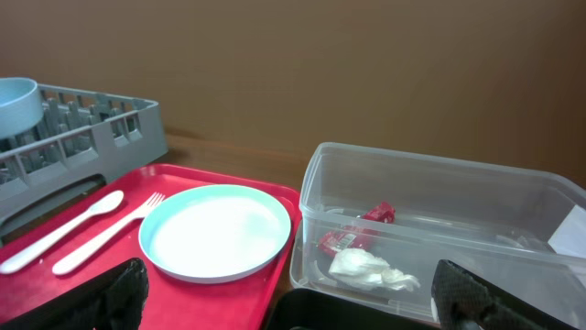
Tell me the sideways distance I'd have to cover to line up with the white tissue.
=> right: 6.8 cm
How much more must the gripper move forward for its fingers to be level with the white tissue?
=> 15.3 cm
